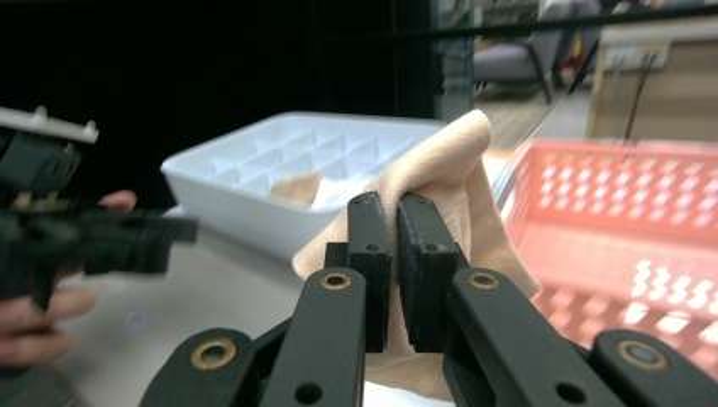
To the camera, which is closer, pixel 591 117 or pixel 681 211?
pixel 681 211

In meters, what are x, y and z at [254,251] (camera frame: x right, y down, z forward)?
(-0.112, 0.053, 0.399)

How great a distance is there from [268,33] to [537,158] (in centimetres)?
130.9

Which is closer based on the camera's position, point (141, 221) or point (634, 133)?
point (141, 221)

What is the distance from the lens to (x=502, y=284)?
69 mm

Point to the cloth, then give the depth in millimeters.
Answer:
[441, 160], 109 millimeters

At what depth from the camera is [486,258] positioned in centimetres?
12.7

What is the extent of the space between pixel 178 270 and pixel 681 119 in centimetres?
158.7

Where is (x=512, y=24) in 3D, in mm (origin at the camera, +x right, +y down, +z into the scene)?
(479, -553, 1134)

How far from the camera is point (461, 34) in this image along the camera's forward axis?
4.048 ft

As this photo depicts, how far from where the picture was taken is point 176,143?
1.170 m

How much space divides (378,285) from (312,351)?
28mm

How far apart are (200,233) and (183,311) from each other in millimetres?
144

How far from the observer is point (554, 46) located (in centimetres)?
314.6

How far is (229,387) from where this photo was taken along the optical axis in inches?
1.93

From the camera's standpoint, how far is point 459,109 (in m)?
1.961

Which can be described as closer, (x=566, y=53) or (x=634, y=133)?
(x=634, y=133)

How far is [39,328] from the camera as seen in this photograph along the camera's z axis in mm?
243
